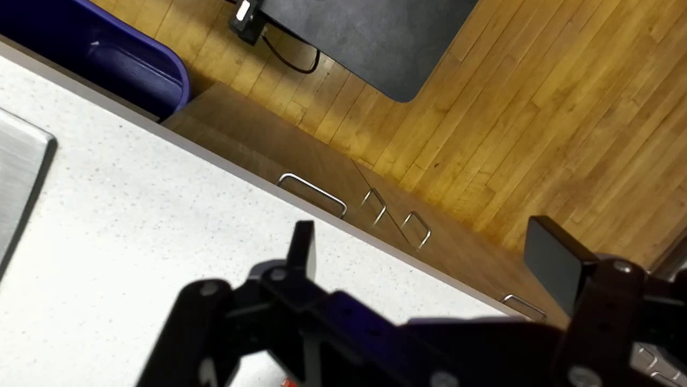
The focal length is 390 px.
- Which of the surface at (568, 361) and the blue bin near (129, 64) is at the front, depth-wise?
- The surface at (568, 361)
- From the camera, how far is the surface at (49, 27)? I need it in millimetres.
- Approx. 877 millimeters
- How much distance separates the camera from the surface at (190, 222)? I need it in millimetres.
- Approx. 401 millimeters
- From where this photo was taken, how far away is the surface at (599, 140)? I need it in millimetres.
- Approx. 1352 millimeters
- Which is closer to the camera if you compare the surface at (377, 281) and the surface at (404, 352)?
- The surface at (404, 352)
